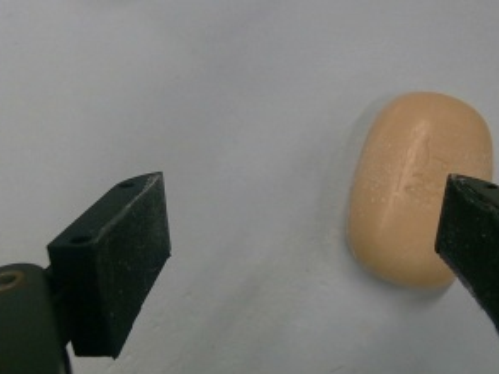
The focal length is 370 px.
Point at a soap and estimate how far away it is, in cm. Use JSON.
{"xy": [416, 182], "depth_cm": 15.6}
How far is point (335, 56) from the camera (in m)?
0.206
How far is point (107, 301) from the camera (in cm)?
7.4
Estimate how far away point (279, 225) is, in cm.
18.1
